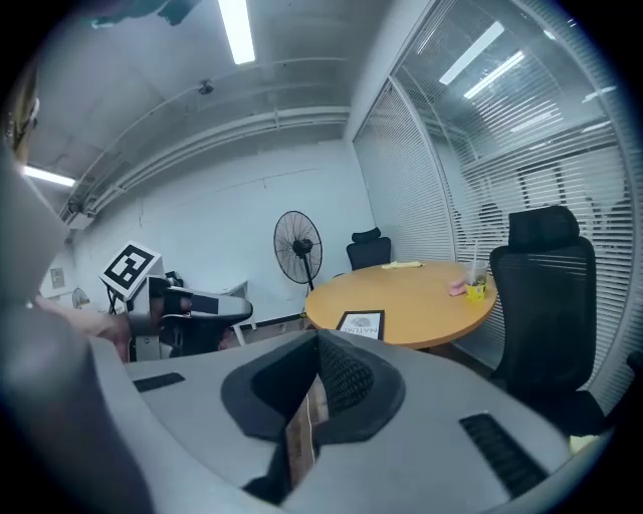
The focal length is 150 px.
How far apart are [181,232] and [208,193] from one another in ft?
2.486

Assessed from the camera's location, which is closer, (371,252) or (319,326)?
(319,326)

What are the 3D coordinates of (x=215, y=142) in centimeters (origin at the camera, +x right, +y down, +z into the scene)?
(-139.6, -149.8, 151.8)

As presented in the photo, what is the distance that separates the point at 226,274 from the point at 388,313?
2.176m

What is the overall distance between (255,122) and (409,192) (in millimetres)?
1998

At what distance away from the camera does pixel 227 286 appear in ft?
6.514

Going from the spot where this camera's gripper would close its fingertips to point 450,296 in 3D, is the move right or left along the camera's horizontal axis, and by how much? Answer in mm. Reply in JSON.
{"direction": "right", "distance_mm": 506}

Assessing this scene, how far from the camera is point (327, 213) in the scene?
6.722 feet

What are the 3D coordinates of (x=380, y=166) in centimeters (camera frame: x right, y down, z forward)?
(66.4, -96.6, 147.4)

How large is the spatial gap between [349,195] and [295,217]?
3.119 ft

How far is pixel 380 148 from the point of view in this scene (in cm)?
136.5

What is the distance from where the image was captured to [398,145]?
1.110 metres

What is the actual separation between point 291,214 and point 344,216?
831mm

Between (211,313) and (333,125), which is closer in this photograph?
(211,313)

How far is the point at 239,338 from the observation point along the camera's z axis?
147.9 cm

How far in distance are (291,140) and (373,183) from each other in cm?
144.2

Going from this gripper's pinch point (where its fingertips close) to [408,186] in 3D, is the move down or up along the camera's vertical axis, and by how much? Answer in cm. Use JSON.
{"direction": "up", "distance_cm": 65.0}

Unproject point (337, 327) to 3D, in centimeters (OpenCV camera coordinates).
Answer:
(5.7, 24.7, 47.5)

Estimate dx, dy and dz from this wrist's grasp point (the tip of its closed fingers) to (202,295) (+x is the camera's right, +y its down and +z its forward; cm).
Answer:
(-13.1, -0.4, 4.3)

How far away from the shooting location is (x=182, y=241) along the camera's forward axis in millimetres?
1888

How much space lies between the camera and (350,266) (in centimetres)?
206.6

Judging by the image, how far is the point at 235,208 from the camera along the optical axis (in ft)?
6.458

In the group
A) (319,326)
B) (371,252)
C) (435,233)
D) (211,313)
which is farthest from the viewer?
(371,252)

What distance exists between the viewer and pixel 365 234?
1.759 m

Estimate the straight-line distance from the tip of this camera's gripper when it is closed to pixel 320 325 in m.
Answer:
0.471

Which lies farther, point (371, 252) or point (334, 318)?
point (371, 252)

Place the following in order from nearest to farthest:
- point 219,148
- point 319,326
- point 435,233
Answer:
point 319,326 → point 435,233 → point 219,148
